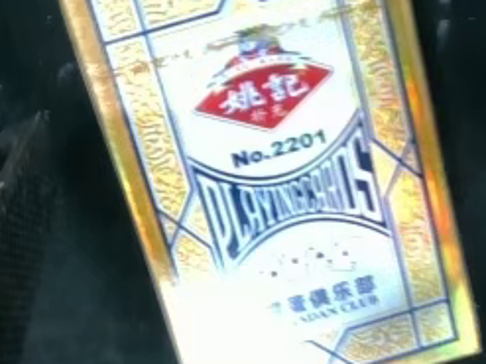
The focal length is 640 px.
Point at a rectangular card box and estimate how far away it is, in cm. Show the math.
Position in the image: (241, 26)
Endpoints: (129, 202), (432, 116)
Apparent size = sqrt((432 - 129)^2 + (202 - 116)^2) = 315 px
Physical size ≈ 6.0 cm
Depth = focal length * physical size / apparent size = 640 * 6.0 / 315 = 12.2 cm
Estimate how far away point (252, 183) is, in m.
0.121
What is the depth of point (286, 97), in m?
0.118
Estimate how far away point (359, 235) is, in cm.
12.5
